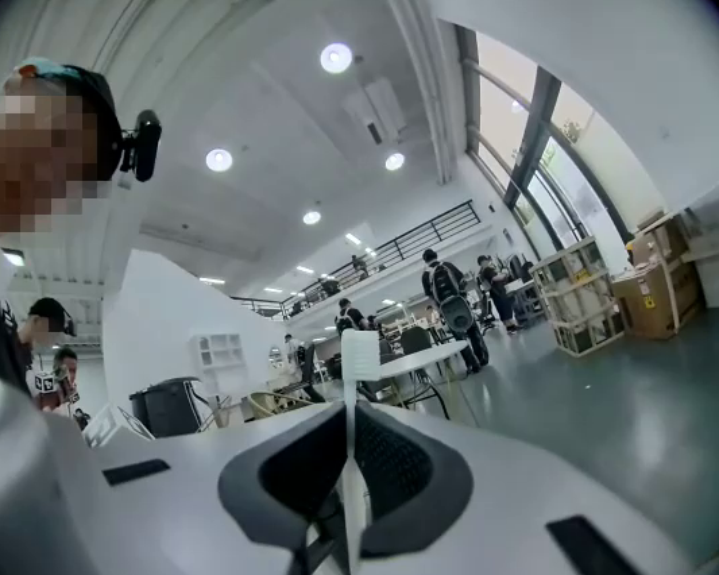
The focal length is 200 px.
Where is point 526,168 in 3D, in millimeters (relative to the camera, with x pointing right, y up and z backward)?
(2875, 2102, -2702)

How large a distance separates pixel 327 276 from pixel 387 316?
2.760m

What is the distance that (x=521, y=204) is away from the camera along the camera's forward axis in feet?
11.765

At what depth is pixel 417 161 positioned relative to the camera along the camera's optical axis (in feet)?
18.487

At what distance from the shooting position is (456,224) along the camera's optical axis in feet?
18.637

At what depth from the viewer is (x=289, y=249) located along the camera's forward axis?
7.590 m

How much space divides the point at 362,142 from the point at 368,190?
179.9 cm

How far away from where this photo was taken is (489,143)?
3518mm

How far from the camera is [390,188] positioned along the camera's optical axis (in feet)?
20.949

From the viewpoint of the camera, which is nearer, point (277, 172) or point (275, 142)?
point (275, 142)

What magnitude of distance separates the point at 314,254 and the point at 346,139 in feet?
13.536

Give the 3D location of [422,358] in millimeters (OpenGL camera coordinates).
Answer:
(282, -312, -850)

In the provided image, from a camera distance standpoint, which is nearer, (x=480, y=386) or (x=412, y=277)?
(x=480, y=386)

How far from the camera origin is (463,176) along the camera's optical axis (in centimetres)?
527.5

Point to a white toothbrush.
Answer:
[356,355]

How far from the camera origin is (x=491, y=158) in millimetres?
3794

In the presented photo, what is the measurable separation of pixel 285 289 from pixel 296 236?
2.483 m

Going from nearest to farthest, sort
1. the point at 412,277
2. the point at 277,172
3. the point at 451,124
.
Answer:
the point at 451,124
the point at 277,172
the point at 412,277
